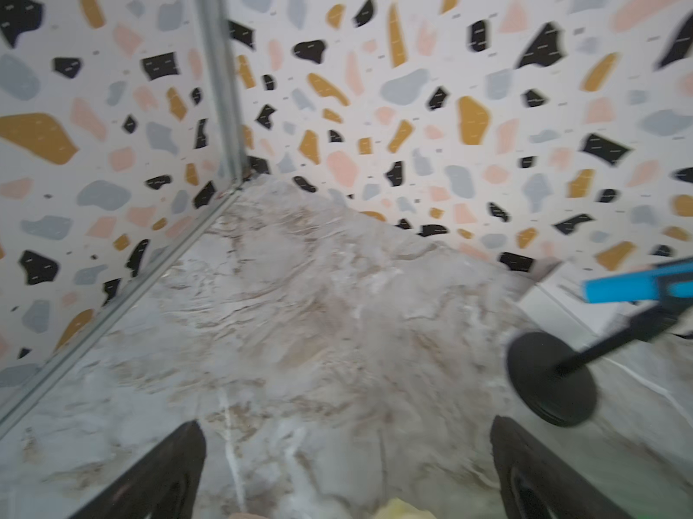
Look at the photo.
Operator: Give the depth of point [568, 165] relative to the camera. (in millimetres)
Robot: It's 387 mm away.
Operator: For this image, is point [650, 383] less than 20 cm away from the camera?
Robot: No
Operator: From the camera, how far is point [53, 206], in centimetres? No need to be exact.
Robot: Estimated at 32 cm.
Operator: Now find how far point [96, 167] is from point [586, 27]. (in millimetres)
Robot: They're about 548 mm apart.
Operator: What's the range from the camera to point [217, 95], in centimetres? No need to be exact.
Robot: Somewhere near 47 cm.
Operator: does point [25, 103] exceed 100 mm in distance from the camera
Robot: Yes
